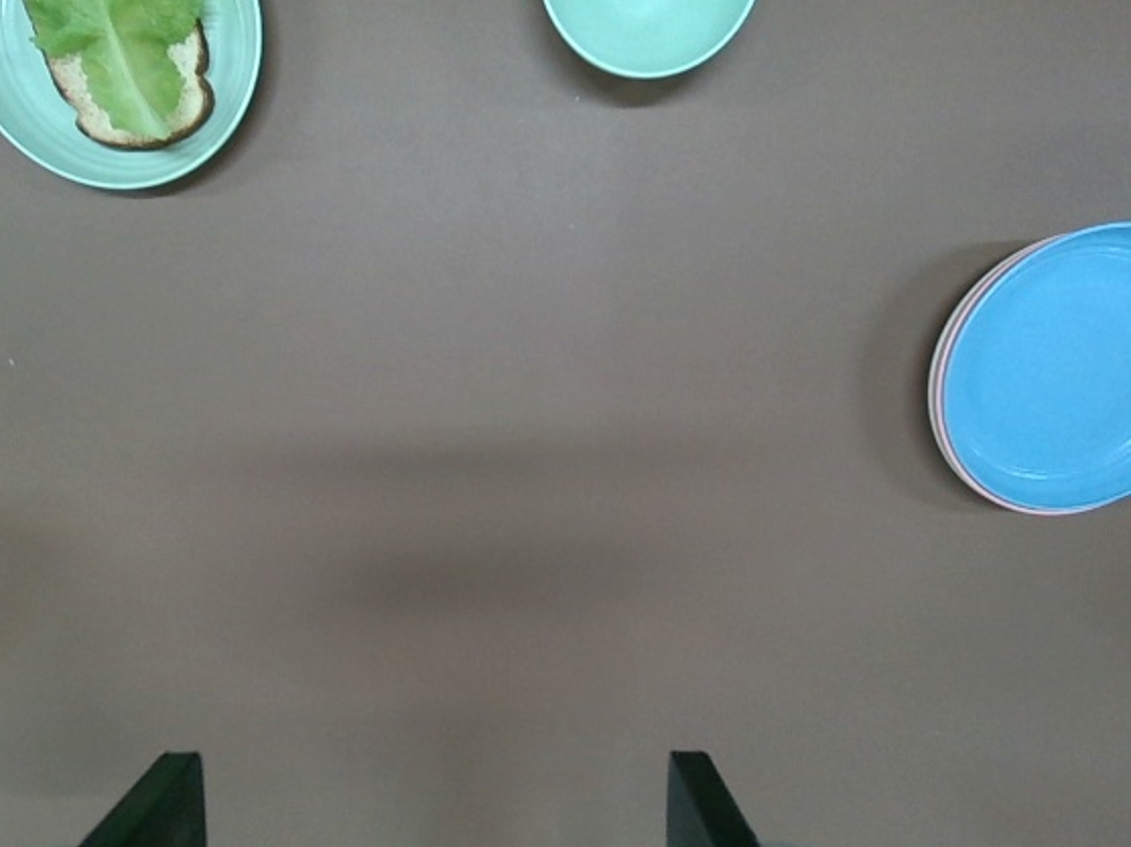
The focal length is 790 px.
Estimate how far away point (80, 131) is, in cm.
52.5
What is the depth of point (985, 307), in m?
0.544
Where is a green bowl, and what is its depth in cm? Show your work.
Position in the image: (632, 25)
Edges: (557, 27), (738, 27)
Apparent size = 738 - 557 = 181 px
Physical size: about 10.9 cm
Distance = focal length * physical size / apparent size = 790 * 10.9 / 181 = 47.6 cm
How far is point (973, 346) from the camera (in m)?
0.552
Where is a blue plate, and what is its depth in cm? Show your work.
Position in the image: (1038, 362)
Edges: (1036, 250), (1036, 510)
Apparent size = 510 - 250 = 260 px
Physical size: about 18.6 cm
Distance = focal length * physical size / apparent size = 790 * 18.6 / 260 = 56.5 cm
